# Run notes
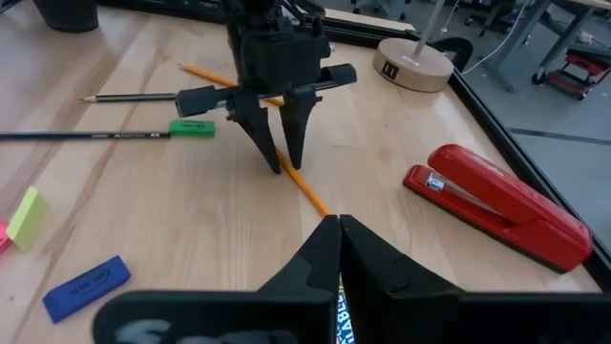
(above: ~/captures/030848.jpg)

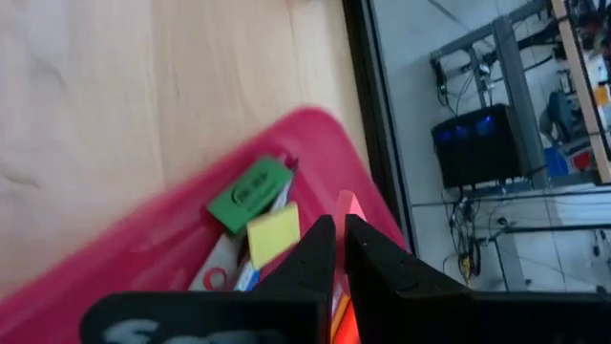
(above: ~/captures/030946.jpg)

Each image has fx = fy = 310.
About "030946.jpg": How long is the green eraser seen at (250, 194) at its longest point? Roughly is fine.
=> Somewhere around 2 inches.
